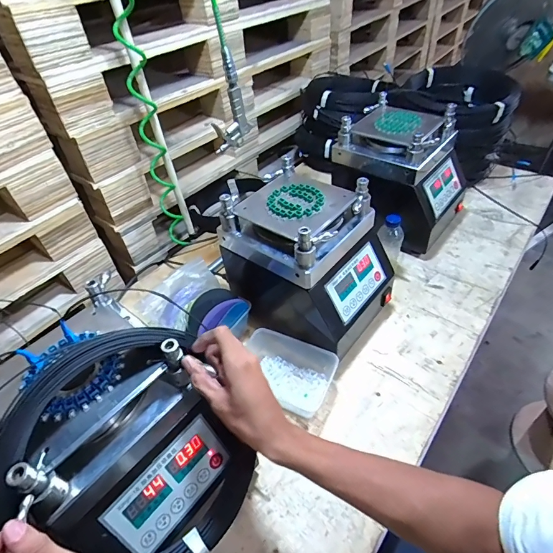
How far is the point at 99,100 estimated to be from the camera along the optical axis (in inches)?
31.93

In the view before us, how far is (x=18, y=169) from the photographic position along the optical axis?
29.26 inches

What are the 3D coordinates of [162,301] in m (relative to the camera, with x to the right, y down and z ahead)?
(-0.223, 0.049, 0.714)

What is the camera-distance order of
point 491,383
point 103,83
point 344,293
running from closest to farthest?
point 344,293
point 103,83
point 491,383

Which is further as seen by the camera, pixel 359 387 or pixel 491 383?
pixel 491 383

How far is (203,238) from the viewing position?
1.077m

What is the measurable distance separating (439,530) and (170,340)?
0.339 m

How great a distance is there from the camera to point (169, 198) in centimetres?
105.7

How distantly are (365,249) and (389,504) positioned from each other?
0.439 metres

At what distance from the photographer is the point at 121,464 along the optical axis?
431 millimetres

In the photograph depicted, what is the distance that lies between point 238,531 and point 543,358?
5.259 feet

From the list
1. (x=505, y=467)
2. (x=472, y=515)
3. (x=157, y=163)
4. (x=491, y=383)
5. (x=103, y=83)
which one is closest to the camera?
(x=472, y=515)

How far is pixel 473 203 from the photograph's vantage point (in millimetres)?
1053

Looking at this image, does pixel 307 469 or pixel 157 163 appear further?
pixel 157 163

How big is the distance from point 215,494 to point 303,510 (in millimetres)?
165

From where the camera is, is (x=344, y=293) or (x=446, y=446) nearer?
(x=344, y=293)

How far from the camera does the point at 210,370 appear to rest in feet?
1.384

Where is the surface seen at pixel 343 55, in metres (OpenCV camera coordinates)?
(0.255, -0.841, 1.391)

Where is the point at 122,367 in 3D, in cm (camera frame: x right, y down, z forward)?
(-18.5, 11.0, 44.0)

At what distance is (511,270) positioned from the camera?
87.3 cm

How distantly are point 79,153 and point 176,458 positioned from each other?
2.304 ft

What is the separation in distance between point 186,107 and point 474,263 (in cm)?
93.2

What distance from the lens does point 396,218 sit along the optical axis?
0.789m
